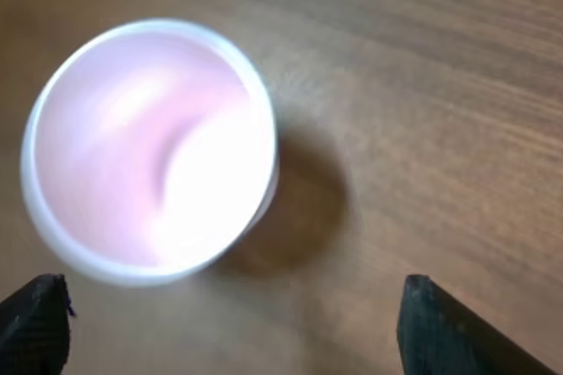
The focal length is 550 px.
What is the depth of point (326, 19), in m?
0.247
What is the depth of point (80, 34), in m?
0.273
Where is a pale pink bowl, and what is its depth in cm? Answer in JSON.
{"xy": [151, 131], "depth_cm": 23.7}
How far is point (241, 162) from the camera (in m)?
0.238
